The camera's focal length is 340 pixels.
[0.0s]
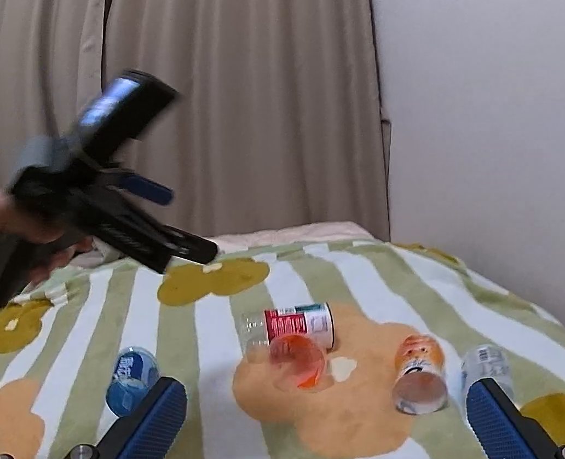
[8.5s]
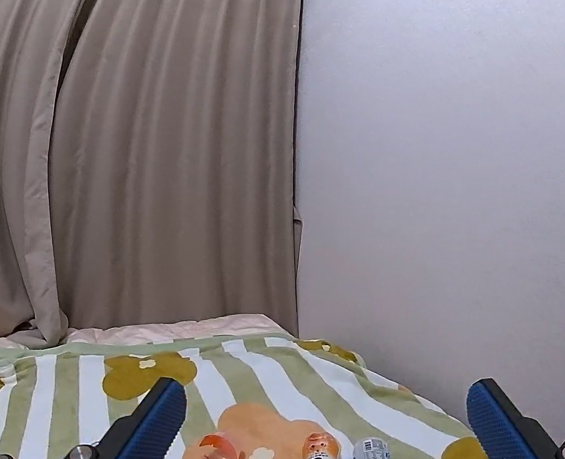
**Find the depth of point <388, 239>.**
90.5 cm

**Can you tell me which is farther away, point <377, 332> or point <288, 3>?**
point <288, 3>

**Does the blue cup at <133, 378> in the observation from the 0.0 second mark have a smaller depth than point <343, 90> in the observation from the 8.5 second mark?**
yes

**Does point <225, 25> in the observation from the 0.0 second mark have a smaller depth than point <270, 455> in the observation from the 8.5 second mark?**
no

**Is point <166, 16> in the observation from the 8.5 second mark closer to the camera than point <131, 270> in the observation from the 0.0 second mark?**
no

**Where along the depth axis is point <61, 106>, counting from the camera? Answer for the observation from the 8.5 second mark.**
91.9 cm

